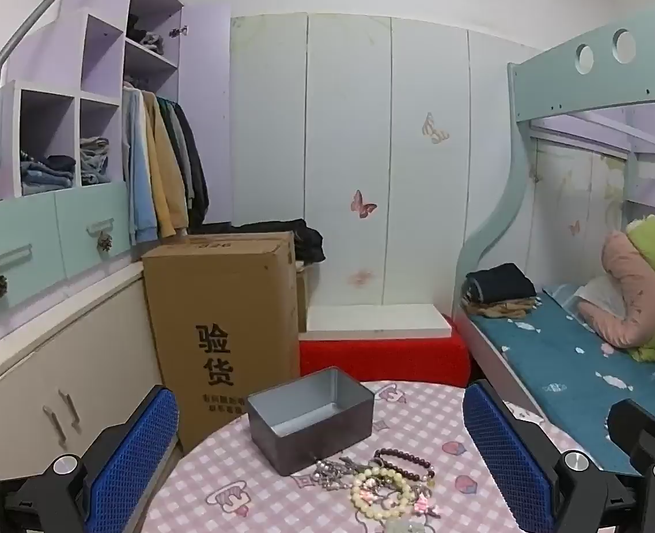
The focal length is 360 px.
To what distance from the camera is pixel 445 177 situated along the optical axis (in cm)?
162.7

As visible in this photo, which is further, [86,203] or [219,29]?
[219,29]

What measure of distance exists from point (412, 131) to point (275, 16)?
884 millimetres

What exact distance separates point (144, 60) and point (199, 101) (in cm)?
34.0

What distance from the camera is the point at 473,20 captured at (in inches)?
55.44

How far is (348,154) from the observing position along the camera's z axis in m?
1.607

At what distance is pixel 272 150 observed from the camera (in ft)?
5.240

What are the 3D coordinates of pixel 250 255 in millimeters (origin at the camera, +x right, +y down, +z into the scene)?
(-211, -32, 968)

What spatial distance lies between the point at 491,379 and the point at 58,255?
1546mm

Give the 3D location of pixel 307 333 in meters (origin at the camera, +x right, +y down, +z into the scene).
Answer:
(-0.085, 0.281, 1.489)

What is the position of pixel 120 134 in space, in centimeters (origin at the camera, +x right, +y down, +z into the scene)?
(-70.2, -46.6, 101.6)

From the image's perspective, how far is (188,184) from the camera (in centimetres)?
137.4

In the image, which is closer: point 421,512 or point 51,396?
point 421,512

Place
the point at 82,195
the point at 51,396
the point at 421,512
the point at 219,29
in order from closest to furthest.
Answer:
the point at 421,512 → the point at 51,396 → the point at 82,195 → the point at 219,29

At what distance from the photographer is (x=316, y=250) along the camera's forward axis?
154.3 cm

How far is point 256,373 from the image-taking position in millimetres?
1083

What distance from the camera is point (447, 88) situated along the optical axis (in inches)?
59.51

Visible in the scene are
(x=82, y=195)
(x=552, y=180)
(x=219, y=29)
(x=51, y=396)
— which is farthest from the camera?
(x=552, y=180)

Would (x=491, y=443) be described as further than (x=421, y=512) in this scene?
No

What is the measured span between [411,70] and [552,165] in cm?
89.1

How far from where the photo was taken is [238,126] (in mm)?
1560

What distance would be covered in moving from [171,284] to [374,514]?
0.893 m

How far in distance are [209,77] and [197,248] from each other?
36.36 inches
